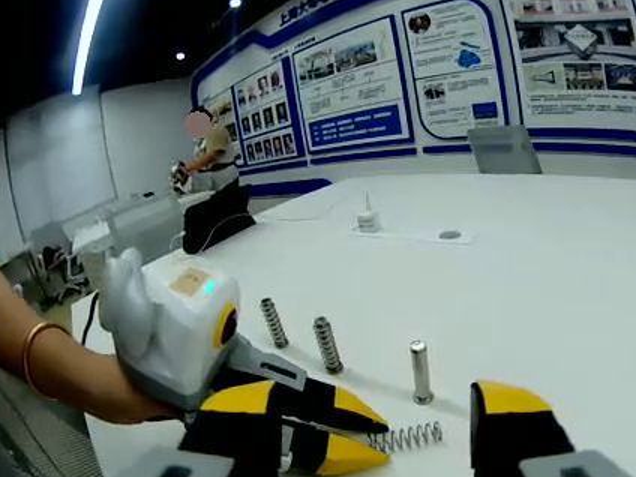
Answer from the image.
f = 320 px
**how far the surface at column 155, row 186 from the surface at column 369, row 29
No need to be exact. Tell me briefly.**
Just about 3.8 m.

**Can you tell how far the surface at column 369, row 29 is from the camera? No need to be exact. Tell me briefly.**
Somewhere near 2.2 m.

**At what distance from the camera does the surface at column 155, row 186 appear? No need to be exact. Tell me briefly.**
I'd estimate 4.4 m.

